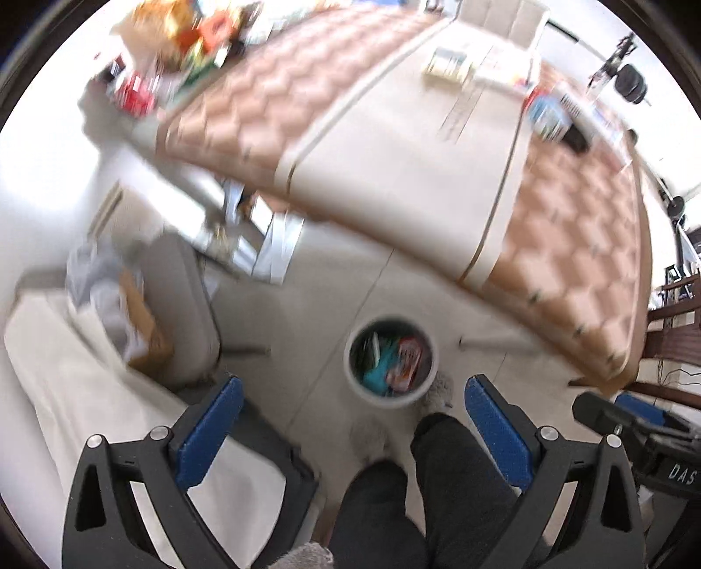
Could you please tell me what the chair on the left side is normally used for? It is normally used for sitting on.
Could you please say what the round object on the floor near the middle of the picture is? A small white bin
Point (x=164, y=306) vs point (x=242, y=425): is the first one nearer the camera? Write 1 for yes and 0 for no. 1
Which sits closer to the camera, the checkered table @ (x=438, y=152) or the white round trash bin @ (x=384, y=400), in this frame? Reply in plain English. Pretty sure it's the checkered table.
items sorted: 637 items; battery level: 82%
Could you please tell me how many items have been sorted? 637 items
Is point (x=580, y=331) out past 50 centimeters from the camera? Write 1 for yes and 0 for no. 0
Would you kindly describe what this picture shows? A wide-angle view from above shows two blue-padded gripper jaws in front of a patterned table, with a small round bin on a tiled floor, a chair to the left and a person's legs at the bottom.
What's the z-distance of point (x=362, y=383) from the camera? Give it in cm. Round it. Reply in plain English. Roughly 68 centimeters.
